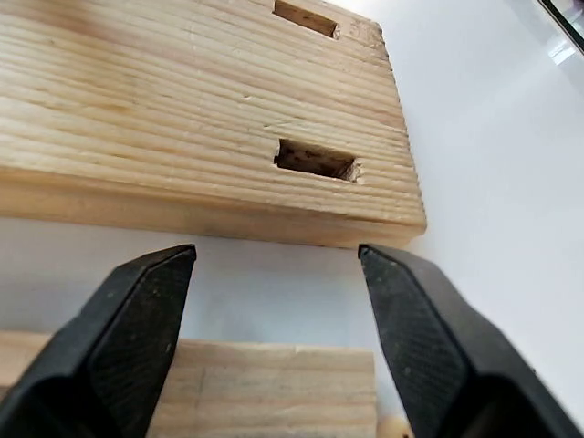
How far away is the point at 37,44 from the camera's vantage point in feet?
0.298

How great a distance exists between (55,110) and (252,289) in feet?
0.285

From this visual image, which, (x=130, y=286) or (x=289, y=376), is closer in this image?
(x=130, y=286)

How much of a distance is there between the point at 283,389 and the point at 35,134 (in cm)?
10.7

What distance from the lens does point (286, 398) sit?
87mm

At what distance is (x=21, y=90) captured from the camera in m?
0.084

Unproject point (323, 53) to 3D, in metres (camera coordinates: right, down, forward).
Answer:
(0.018, -0.092, 0.141)

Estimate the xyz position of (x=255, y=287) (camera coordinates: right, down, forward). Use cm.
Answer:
(-1.2, 2.1, 11.0)

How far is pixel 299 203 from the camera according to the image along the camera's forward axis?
4.06 inches

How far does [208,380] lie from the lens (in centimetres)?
8.2

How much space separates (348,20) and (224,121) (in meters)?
0.114

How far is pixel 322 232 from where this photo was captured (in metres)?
0.117

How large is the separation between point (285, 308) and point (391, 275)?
48 mm

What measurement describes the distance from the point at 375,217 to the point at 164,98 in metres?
0.092

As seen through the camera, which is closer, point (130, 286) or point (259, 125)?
point (130, 286)

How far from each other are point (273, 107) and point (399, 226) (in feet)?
0.241

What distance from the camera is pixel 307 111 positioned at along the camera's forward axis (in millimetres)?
122

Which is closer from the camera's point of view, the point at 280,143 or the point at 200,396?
the point at 200,396

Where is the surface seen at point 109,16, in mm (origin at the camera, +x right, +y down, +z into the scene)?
(-67, -82, 103)

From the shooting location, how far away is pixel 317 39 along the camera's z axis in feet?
0.468

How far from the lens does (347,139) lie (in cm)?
12.4
